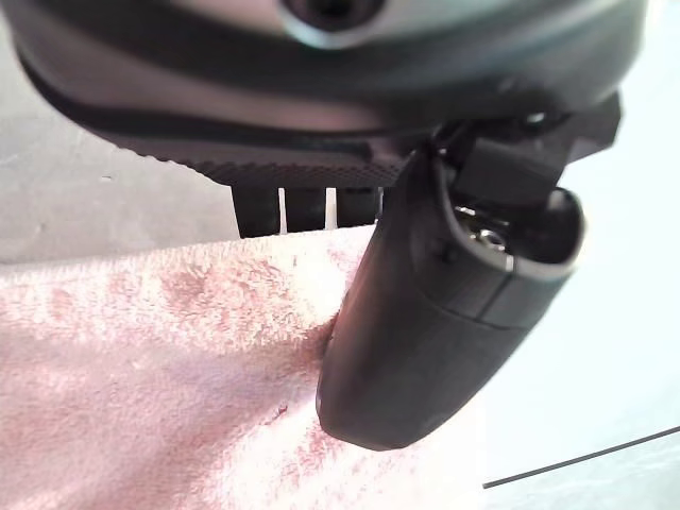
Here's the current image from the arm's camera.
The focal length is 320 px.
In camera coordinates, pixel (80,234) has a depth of 16.0 cm.
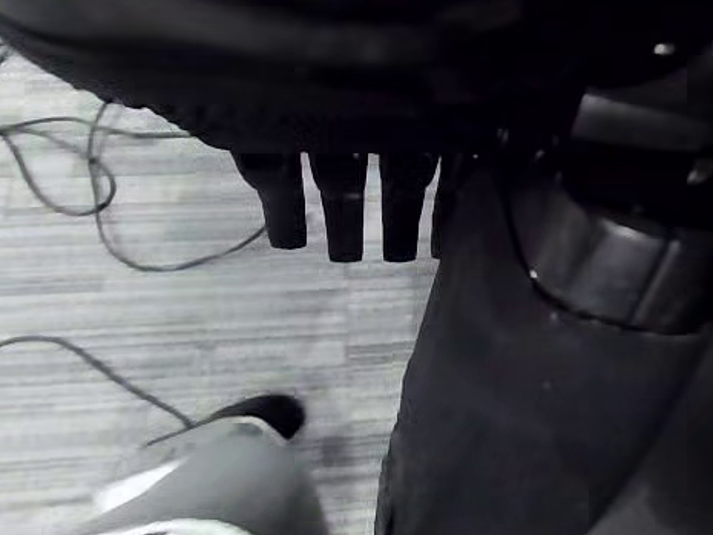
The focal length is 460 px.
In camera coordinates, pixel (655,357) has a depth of 4.7 cm.
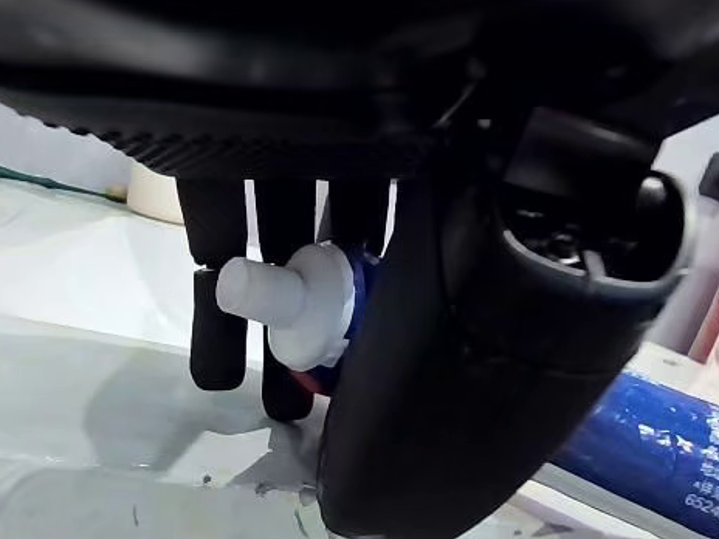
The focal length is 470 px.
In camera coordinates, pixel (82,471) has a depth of 9.7 cm.
